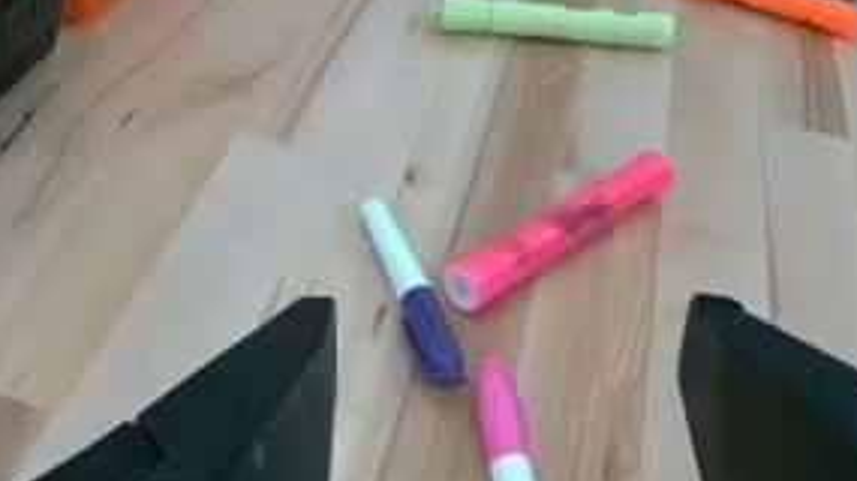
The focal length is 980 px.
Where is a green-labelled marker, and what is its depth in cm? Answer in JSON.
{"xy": [464, 16], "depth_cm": 48.3}
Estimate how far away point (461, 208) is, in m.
0.386
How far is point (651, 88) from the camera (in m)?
0.473
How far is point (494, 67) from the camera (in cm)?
46.8
